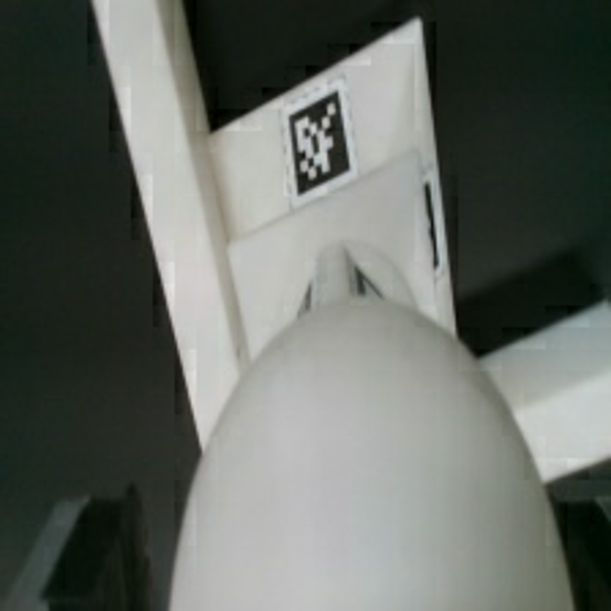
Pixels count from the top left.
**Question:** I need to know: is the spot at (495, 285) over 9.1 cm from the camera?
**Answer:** yes

